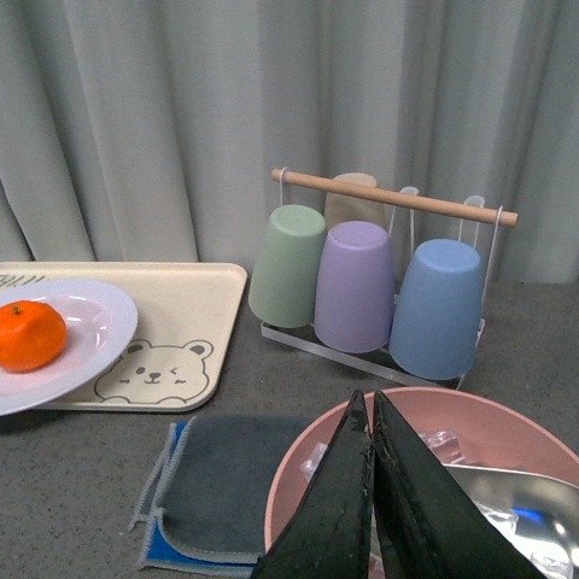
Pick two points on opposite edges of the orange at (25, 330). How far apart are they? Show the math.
Physical size ~ 7.3 cm
Opposite edges: (25, 300), (25, 370)
Size in the image = 370 - 300 = 70 px
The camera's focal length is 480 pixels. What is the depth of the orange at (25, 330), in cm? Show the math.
Distance from the camera = focal length * physical size / size in the image = 480 * 7.3 / 70 = 50.1 cm
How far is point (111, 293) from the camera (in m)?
0.580
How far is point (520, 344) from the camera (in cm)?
55.3
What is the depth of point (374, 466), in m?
0.084
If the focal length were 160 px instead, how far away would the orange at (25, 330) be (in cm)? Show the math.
Distance from the camera = focal length * physical size / size in the image = 160 * 7.3 / 70 = 16.7 cm
